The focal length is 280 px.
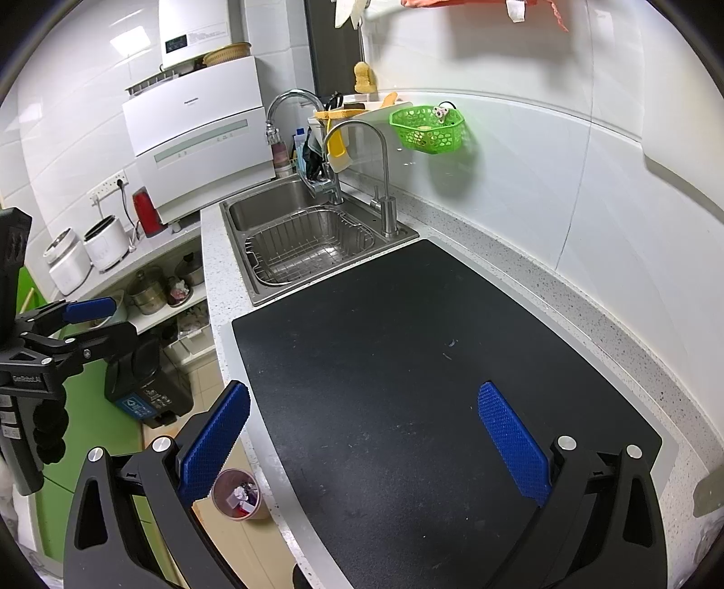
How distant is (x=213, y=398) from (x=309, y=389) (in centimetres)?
122.5

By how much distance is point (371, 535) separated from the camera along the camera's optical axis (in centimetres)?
22.3

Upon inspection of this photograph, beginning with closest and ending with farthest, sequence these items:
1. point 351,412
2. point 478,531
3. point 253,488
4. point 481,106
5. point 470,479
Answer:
point 478,531
point 470,479
point 351,412
point 481,106
point 253,488

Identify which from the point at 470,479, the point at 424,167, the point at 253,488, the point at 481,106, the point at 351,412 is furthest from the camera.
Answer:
the point at 253,488

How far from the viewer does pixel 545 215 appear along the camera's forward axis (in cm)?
37.7

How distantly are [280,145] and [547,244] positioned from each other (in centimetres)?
110.9

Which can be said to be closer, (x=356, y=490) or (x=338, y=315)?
(x=356, y=490)

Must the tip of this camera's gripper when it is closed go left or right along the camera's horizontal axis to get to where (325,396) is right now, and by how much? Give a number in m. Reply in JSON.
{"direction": "left", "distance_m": 0.053}

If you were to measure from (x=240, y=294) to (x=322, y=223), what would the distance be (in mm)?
385

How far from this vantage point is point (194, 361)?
1.381 m

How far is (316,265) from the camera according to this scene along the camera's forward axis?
0.831m

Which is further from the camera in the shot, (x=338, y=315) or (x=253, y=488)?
(x=253, y=488)

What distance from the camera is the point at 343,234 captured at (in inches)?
30.15

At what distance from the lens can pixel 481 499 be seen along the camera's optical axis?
0.236 meters

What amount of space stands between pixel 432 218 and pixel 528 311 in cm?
32.4

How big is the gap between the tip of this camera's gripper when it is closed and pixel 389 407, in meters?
0.231

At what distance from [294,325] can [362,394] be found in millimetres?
174

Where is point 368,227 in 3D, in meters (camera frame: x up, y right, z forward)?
(0.202, 0.009, 0.686)

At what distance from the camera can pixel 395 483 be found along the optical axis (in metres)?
0.267

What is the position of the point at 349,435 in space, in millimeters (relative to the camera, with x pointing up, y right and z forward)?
(-156, -19, 315)

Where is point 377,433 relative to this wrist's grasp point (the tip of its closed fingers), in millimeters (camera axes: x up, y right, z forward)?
(-116, 14, 186)

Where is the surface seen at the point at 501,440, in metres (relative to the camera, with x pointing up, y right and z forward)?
(-0.049, 0.051, 0.085)

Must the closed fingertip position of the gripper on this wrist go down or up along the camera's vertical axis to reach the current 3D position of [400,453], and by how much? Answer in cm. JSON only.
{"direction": "down", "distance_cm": 13.4}

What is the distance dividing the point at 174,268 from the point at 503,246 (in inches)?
61.37

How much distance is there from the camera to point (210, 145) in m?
0.813

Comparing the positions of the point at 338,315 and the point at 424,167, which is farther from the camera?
the point at 424,167

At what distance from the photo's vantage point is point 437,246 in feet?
1.932
